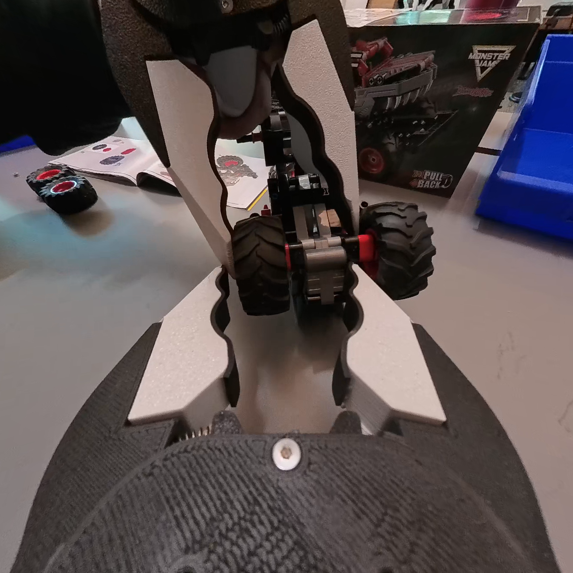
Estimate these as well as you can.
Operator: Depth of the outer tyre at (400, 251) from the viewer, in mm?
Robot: 119 mm
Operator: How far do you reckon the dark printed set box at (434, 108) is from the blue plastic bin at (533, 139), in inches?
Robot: 9.8 in
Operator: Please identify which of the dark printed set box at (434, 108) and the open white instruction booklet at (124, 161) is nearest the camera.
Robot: the dark printed set box
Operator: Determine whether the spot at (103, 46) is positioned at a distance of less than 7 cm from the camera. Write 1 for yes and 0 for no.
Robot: 0
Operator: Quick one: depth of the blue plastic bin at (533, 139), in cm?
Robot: 35.1 cm
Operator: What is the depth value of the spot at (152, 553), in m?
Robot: 0.038 m
